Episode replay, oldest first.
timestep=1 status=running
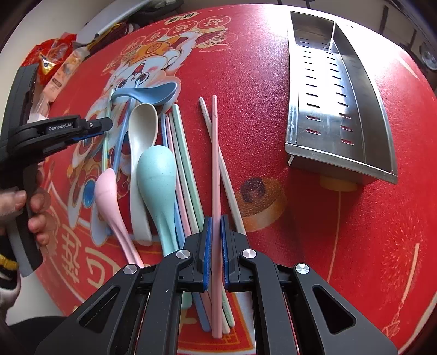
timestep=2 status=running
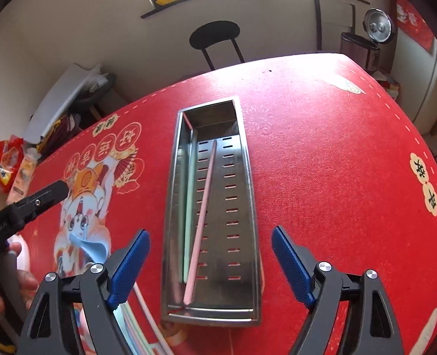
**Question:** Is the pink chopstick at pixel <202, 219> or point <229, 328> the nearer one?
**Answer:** Point <229, 328>.

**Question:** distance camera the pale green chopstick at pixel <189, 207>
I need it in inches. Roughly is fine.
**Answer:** 9 inches.

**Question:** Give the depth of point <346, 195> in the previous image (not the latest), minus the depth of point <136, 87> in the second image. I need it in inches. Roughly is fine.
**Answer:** -36 inches.

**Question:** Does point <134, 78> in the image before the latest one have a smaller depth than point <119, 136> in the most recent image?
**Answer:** Yes.

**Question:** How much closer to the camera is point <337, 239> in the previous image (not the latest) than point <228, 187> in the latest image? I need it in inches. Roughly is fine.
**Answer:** 5 inches.

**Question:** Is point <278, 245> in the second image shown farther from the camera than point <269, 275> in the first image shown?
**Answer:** Yes.

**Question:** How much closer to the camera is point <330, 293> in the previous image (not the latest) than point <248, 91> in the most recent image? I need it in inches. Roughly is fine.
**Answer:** 11 inches.

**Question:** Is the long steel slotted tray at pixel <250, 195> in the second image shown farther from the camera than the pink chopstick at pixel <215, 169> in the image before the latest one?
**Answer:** Yes.

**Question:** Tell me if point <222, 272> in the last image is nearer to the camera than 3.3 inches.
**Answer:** No.

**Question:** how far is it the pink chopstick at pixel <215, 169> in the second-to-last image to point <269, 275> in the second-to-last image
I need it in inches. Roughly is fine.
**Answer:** 4 inches.

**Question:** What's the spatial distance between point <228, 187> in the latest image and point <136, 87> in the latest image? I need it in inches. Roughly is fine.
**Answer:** 46 inches.

